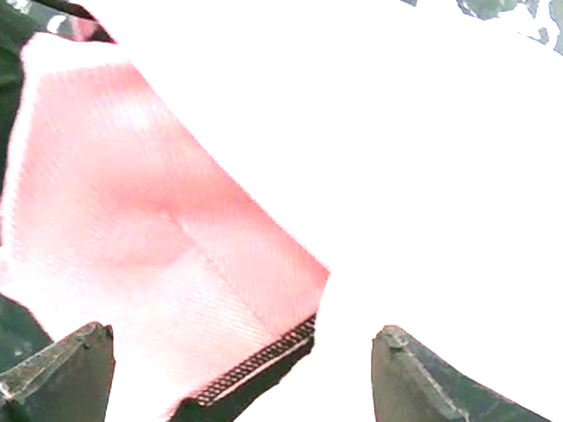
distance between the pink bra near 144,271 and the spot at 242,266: 3 centimetres
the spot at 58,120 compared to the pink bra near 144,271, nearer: The spot at 58,120
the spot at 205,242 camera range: 21 centimetres
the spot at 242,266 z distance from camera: 22 centimetres
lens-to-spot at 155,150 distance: 19 centimetres
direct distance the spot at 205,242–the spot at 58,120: 6 centimetres
